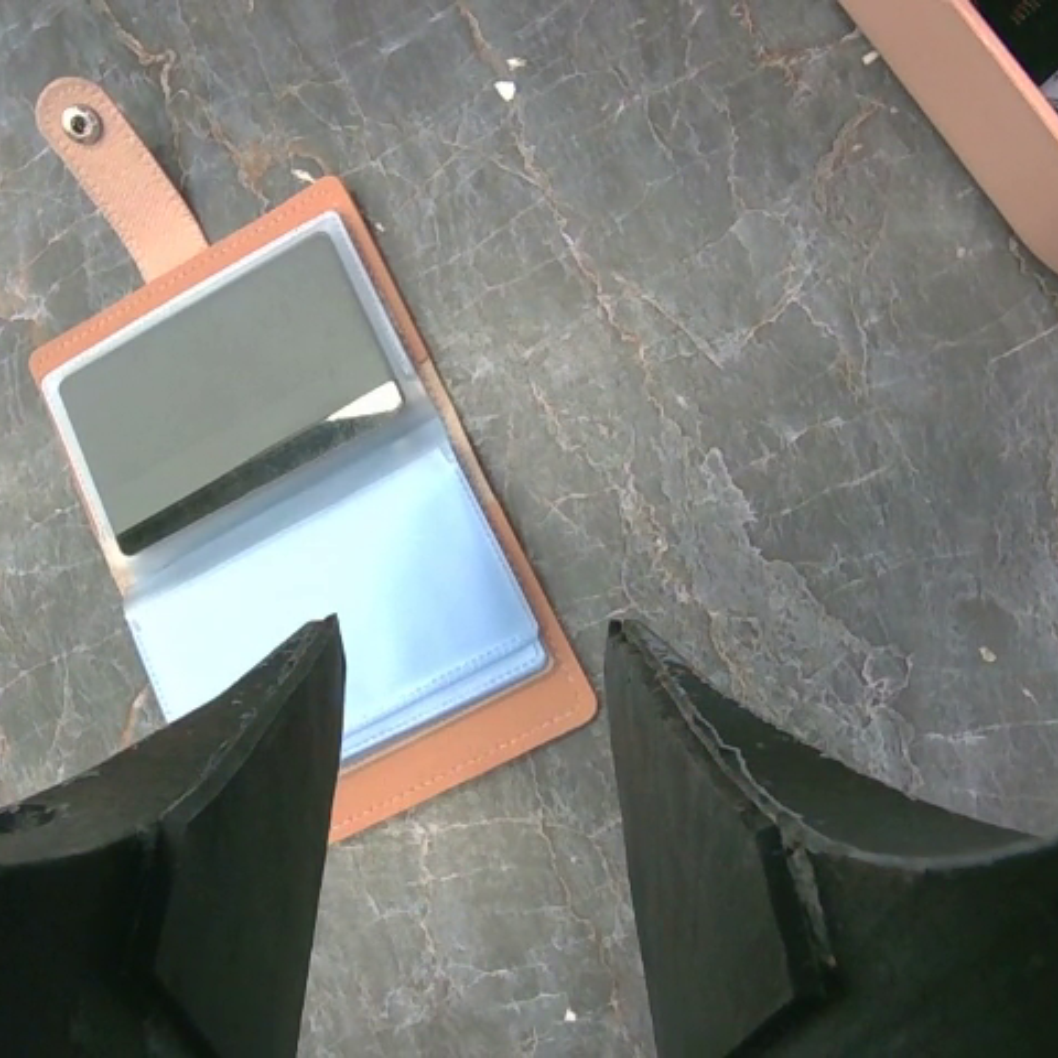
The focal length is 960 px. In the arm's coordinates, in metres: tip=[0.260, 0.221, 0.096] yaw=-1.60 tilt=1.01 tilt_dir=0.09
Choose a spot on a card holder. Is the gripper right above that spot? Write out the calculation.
Card holder: at (366, 538)
Where the gripper would land: (537, 640)
Gap right in the picture ≈ -0.043 m
Gap up in the picture ≈ 0.025 m
Picture right, in the arm's axes = (cos(yaw), sin(yaw)) = (cos(-1.60), sin(-1.60)) = (-0.029, -1.000)
Picture up, in the arm's axes = (-sin(yaw), cos(yaw)) = (1.000, -0.029)
Move = gap right * picture right + gap up * picture up = -0.043 * (-0.029, -1.000) + 0.025 * (1.000, -0.029) = (0.026, 0.042) m
New position = tip + move = (0.260, 0.221) + (0.026, 0.042) = (0.286, 0.263) m
Length of the move = sqrt(0.026^2 + 0.042^2) = 0.049 m
Lined up (within 0.02 m)? 0.049 >= 0.02, so no
